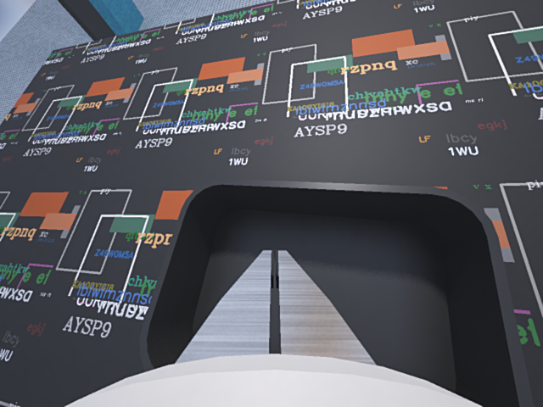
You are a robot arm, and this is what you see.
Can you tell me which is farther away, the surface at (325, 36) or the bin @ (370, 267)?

the surface at (325, 36)

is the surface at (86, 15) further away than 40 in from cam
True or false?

true

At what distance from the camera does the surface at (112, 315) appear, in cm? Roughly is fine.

30 cm or so.

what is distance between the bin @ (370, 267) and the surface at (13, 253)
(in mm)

My estimate is 575 mm.

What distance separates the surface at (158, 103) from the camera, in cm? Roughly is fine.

The camera is 46 cm from the surface at (158, 103).

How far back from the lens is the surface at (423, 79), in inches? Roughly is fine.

13 in.

